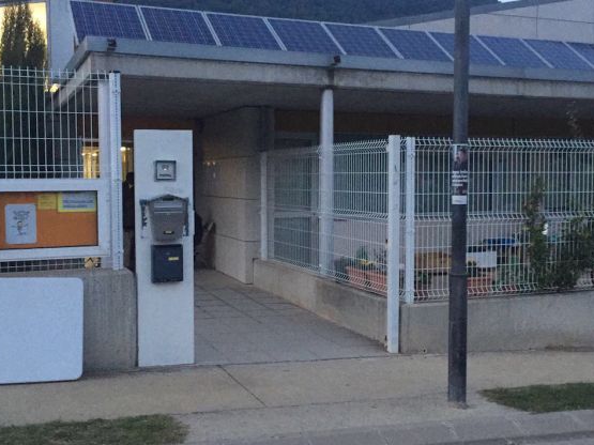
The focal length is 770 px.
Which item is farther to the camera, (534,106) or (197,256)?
(197,256)

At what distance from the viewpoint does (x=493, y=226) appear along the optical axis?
883cm

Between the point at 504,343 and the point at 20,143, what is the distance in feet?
18.3

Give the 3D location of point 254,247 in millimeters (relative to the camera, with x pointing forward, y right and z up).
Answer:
(13019, -726, -427)

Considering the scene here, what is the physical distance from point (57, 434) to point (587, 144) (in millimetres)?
6788

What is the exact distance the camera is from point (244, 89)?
10511 millimetres

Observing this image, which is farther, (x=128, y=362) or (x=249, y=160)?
(x=249, y=160)

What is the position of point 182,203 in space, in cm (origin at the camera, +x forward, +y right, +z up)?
(742, -111, 18)

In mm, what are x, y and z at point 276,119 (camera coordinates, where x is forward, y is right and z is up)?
(13092, -347, 1764)

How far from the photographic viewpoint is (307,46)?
39.9 feet

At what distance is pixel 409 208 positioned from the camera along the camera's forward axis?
8.30m

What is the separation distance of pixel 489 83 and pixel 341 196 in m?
2.99

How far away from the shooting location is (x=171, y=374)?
7282mm

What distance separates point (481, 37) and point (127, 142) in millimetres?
7286

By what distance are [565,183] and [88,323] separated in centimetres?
569

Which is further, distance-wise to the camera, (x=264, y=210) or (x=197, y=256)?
(x=197, y=256)

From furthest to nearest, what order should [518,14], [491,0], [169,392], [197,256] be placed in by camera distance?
[491,0] → [518,14] → [197,256] → [169,392]

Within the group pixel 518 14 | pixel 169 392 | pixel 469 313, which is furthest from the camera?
pixel 518 14

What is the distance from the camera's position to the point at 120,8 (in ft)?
41.1

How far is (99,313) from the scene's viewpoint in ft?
24.0

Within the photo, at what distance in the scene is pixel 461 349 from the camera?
6.38 m

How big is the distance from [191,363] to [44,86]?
9.98 ft

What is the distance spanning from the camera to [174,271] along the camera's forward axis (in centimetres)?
747
